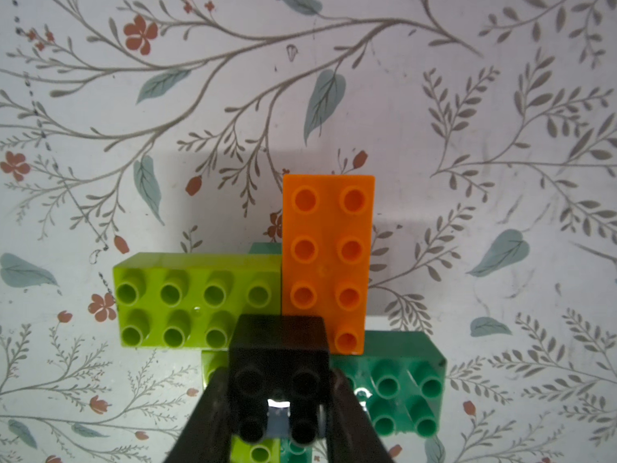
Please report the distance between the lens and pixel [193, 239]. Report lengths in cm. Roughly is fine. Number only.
14
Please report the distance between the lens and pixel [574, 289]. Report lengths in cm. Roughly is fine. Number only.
17
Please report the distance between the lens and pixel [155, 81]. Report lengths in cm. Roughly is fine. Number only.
13
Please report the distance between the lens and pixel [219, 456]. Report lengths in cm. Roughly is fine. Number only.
8
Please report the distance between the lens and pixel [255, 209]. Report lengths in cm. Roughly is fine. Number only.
14
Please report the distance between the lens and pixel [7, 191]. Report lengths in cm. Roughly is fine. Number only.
13
